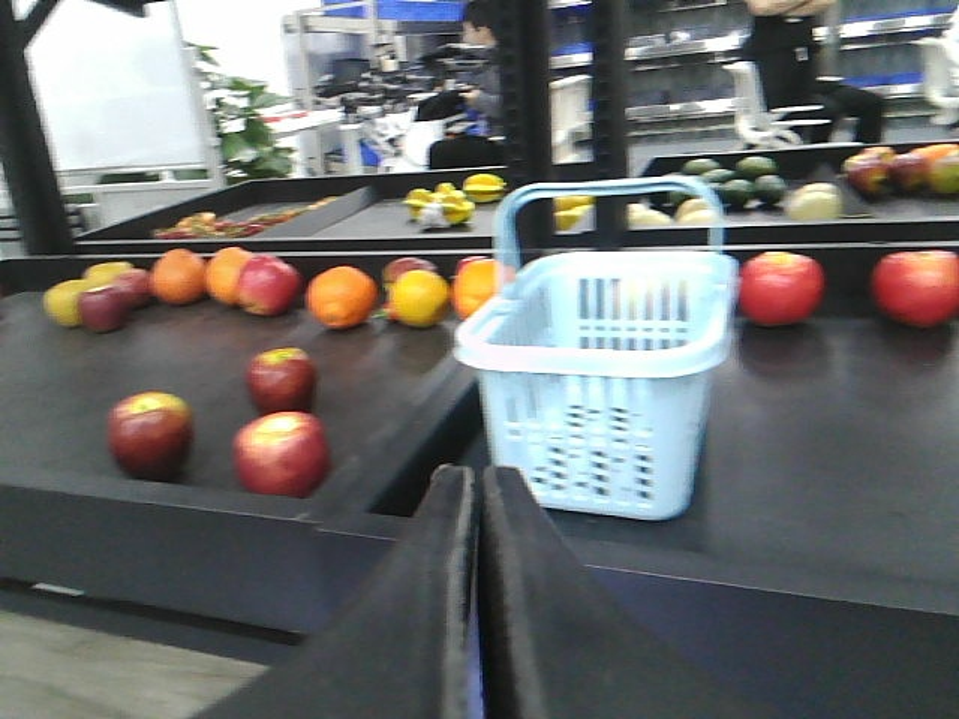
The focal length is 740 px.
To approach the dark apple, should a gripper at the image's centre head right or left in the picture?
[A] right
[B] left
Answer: [B] left
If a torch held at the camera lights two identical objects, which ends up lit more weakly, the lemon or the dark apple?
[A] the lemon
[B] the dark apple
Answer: [A] the lemon
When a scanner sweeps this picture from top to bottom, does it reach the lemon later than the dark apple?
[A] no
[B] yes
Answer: [A] no
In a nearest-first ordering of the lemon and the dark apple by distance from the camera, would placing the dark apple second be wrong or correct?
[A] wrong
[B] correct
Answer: [A] wrong
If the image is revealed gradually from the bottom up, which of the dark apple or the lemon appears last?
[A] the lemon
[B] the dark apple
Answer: [A] the lemon
